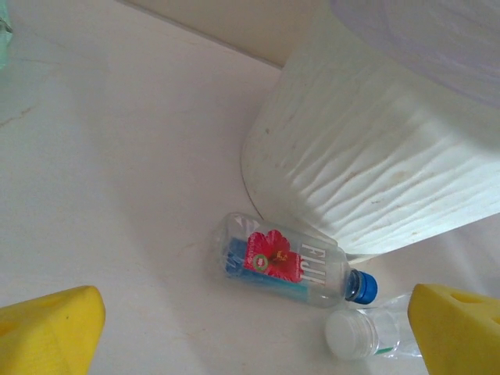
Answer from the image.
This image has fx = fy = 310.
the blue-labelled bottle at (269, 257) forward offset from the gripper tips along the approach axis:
13 cm.
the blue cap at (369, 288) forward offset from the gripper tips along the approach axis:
15 cm.
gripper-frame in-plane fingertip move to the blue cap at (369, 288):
Right: 11 cm, down: 14 cm.
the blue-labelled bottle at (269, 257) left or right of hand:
Right.
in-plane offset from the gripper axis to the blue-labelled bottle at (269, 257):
Right: 1 cm, down: 9 cm.
